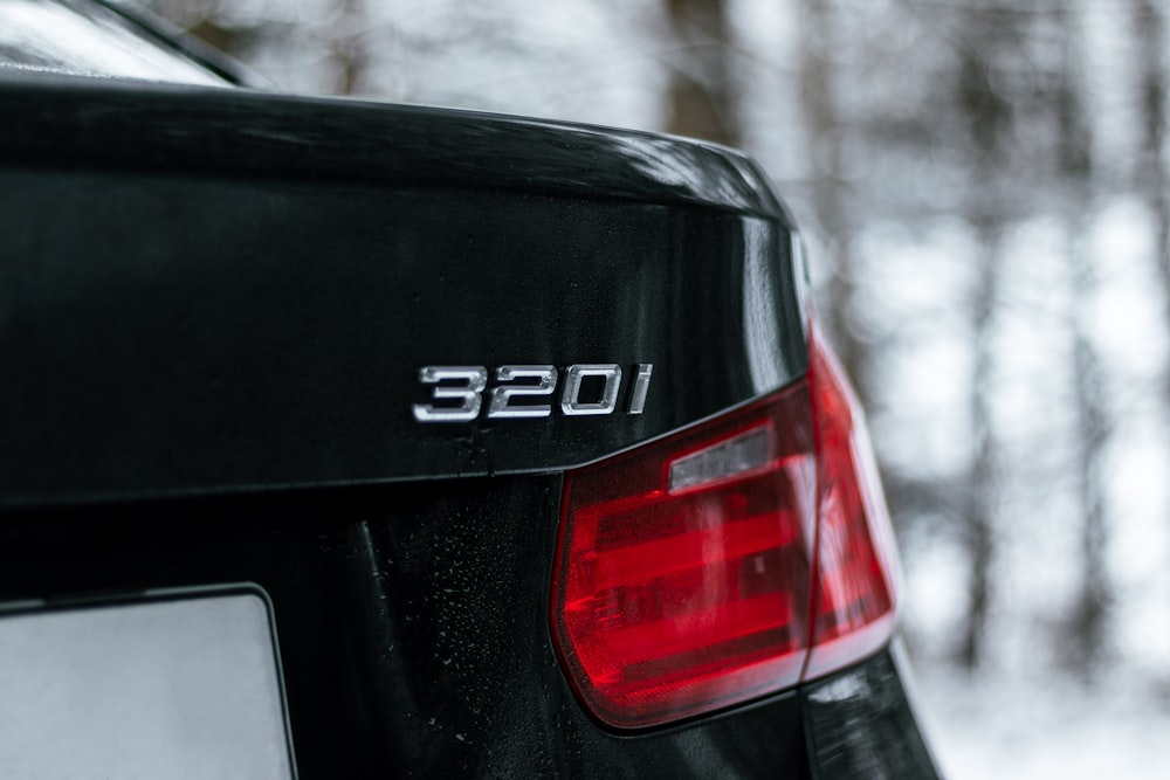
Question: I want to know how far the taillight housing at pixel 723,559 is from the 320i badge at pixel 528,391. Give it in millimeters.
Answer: 191 mm

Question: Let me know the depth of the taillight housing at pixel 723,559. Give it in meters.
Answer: 1.134 m

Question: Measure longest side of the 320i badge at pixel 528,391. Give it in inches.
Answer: 5.0 in

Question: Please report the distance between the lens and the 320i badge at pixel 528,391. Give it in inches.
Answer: 40.0 in

